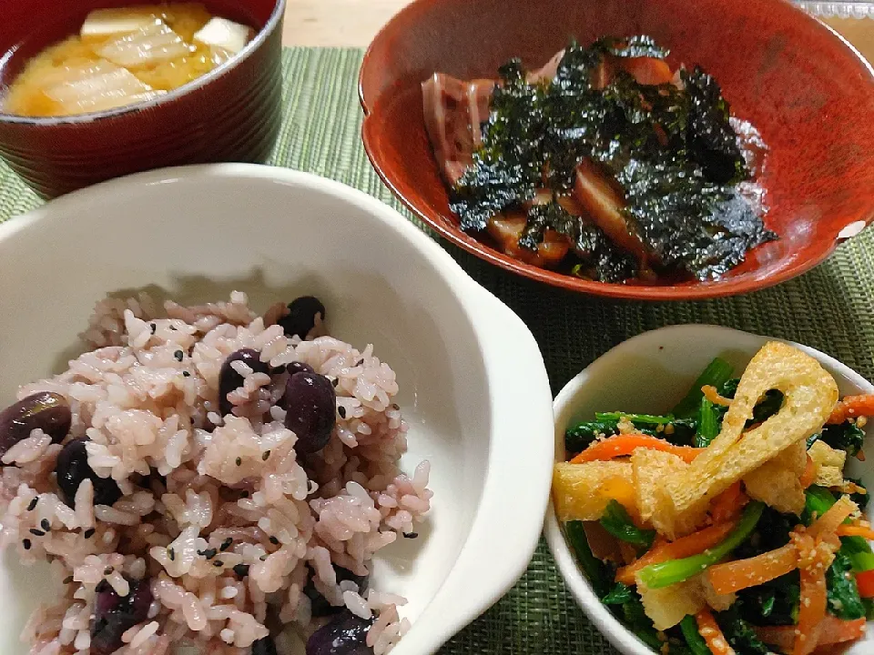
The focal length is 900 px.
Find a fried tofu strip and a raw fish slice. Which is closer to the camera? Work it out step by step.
Fried tofu strip: pixel (761, 438), depth ≈ 20.5 cm
Raw fish slice: pixel (455, 120), depth ≈ 30.0 cm
Compare the depths: 20.5 < 30.0
Answer: fried tofu strip
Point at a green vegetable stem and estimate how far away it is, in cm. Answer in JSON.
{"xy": [705, 558], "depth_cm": 20.8}
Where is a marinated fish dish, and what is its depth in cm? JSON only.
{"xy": [600, 164], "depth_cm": 27.8}
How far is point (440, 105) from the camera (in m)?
0.297
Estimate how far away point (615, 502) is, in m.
0.217
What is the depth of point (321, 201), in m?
0.243
